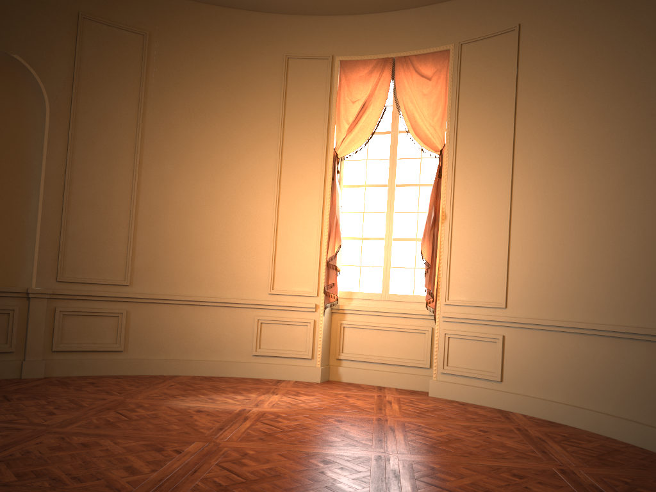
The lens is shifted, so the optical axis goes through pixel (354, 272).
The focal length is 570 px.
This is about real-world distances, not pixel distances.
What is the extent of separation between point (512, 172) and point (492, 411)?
231 centimetres

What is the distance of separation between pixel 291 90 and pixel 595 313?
164 inches

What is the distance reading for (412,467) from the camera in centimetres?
337

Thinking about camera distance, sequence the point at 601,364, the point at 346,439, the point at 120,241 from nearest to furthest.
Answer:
1. the point at 346,439
2. the point at 601,364
3. the point at 120,241

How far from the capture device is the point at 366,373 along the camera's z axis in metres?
6.49

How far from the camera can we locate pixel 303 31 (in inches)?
263

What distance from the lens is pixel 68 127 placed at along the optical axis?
5.87 meters

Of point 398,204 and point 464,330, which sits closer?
point 464,330

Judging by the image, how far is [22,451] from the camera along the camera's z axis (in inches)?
127

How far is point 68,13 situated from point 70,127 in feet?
3.84

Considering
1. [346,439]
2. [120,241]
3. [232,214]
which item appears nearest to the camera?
[346,439]

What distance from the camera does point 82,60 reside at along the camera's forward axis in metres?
5.95

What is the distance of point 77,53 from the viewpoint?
590 cm

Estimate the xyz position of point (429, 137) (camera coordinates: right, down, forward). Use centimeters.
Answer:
(81, -146, 615)

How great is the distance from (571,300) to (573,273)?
242 mm

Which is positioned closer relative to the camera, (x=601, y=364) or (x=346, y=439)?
(x=346, y=439)

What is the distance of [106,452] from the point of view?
3.31 m

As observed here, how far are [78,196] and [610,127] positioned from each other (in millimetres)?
5172

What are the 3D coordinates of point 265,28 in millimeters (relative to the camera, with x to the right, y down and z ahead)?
(-1041, -2861, 6670)

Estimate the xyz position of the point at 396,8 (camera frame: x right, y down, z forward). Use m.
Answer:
(0.48, -2.97, 6.40)

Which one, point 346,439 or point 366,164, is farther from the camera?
point 366,164

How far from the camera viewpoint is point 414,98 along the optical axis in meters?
6.31

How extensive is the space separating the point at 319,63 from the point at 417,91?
1.23m
